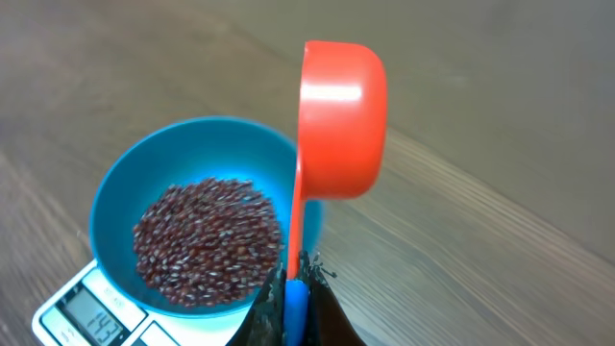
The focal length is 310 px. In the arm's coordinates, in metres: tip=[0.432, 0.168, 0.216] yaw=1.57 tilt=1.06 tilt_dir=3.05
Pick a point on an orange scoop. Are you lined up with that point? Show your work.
Orange scoop: pixel (342, 99)
Going straight down, the gripper lands at: (304, 286)
Gap right in the image ≈ 0.007 m
Gap up in the image ≈ 0.050 m
Image right, in the arm's axes = (cos(yaw), sin(yaw)) = (cos(1.57), sin(1.57)) = (0.001, 1.000)
Image up, in the arm's axes = (-sin(yaw), cos(yaw)) = (-1.000, 0.001)
Move = gap right × image right + gap up × image up = 0.007 × (0.001, 1.000) + 0.050 × (-1.000, 0.001) = (-0.050, 0.007) m
New position = tip + move = (0.432, 0.168) + (-0.050, 0.007) = (0.382, 0.175) m
Distance to move = √((-0.050)² + 0.007²) = 0.050 m
Lined up (within 0.02 m)? 0.050 ≥ 0.02, so no
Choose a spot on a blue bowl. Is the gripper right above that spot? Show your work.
Blue bowl: pixel (221, 147)
Going straight down, the gripper lands at: (304, 286)
Gap right in the image ≈ -0.060 m
Gap up in the image ≈ 0.165 m
Image right, in the arm's axes = (cos(yaw), sin(yaw)) = (cos(1.57), sin(1.57)) = (0.001, 1.000)
Image up, in the arm's axes = (-sin(yaw), cos(yaw)) = (-1.000, 0.001)
Move = gap right × image right + gap up × image up = -0.060 × (0.001, 1.000) + 0.165 × (-1.000, 0.001) = (-0.165, -0.060) m
New position = tip + move = (0.432, 0.168) + (-0.165, -0.060) = (0.267, 0.108) m
Distance to move = √((-0.165)² + (-0.060)²) = 0.176 m
Lined up (within 0.02 m)? 0.176 ≥ 0.02, so no
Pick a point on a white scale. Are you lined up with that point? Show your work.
White scale: pixel (88, 316)
Going straight down, the gripper lands at: (304, 286)
Gap right in the image ≈ -0.149 m
Gap up in the image ≈ 0.023 m, after correcting for the viewing angle (in raw pixels, the point is below the landing spot)
Image right, in the arm's axes = (cos(yaw), sin(yaw)) = (cos(1.57), sin(1.57)) = (0.001, 1.000)
Image up, in the arm's axes = (-sin(yaw), cos(yaw)) = (-1.000, 0.001)
Move = gap right × image right + gap up × image up = -0.149 × (0.001, 1.000) + 0.023 × (-1.000, 0.001) = (-0.023, -0.149) m
New position = tip + move = (0.432, 0.168) + (-0.023, -0.149) = (0.409, 0.019) m
Distance to move = √((-0.023)² + (-0.149)²) = 0.151 m
Lined up (within 0.02 m)? 0.151 ≥ 0.02, so no
